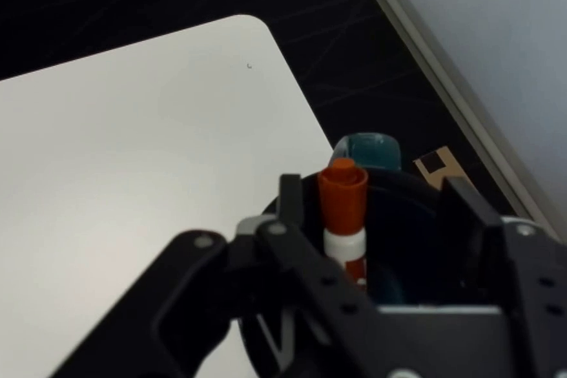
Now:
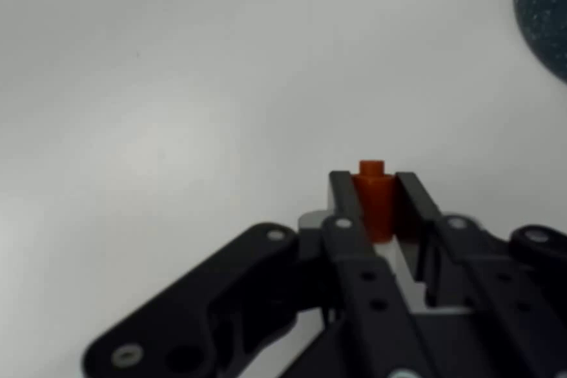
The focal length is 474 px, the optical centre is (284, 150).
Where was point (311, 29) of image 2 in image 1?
[54, 290]
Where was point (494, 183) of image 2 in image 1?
out of view
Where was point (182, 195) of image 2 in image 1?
out of view
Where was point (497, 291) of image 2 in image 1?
on the gripper
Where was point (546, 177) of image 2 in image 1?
out of view
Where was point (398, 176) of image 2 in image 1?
on the gripper
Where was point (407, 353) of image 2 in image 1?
on the gripper
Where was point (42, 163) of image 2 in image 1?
out of view
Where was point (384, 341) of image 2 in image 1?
on the gripper
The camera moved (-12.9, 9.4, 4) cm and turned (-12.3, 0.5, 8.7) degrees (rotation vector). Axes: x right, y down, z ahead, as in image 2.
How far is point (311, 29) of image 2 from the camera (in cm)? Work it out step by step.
In image 1: (54, 290)
Lens distortion: small
Without the rotation = (54, 290) rotated by (12.3, -0.5, -8.7) degrees = (75, 217)
Parallax in x = 75 - 311 = -236 px
Pixels from centre = 75 - 284 = -209 px
Depth = (focal length × move right - pixels from centre × move ahead) / parallax = (474 × (-12.9) - (-209) × 4) / (-236) = (-6114.6 - (-836)) / (-236) = -5278.6 / (-236) = 22.4 cm
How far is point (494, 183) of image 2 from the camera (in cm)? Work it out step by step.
In image 1: out of view, so can't triangulate
Depth by eye ≈ 21.1 cm
